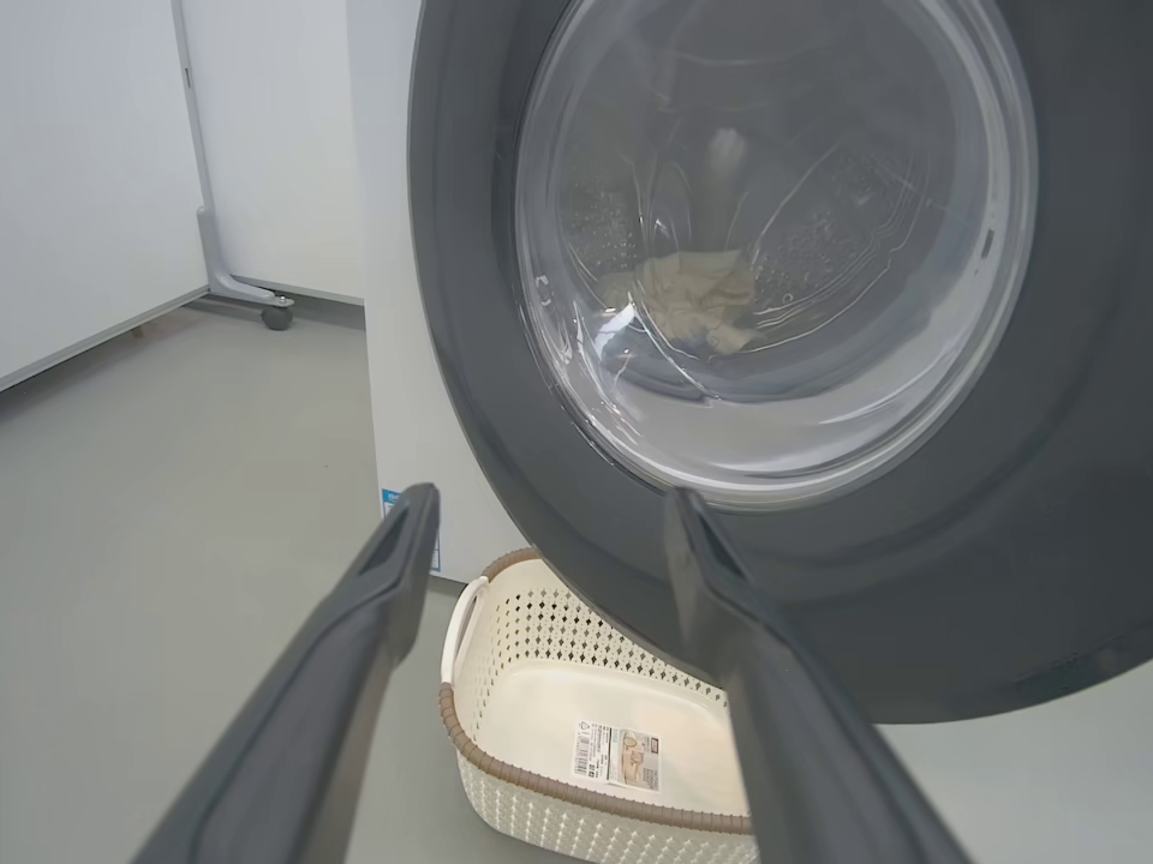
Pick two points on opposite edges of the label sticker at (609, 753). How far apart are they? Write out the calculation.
Actual span ≈ 7.9 cm
Edges: (575, 747), (660, 764)
Span in the image = √((660 - 575)² + (764 - 747)²) = 87 px
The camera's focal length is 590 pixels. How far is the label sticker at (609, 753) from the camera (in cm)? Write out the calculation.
Depth = focal length · actual span / span in the image = 590 · 7.9 / 87 = 53.6 cm
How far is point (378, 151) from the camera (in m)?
0.45
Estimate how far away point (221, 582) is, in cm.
68.9
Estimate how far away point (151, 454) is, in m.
0.89
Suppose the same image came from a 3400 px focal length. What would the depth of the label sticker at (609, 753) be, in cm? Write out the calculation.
Depth = focal length · actual span / span in the image = 3400 · 7.9 / 87 = 308.7 cm
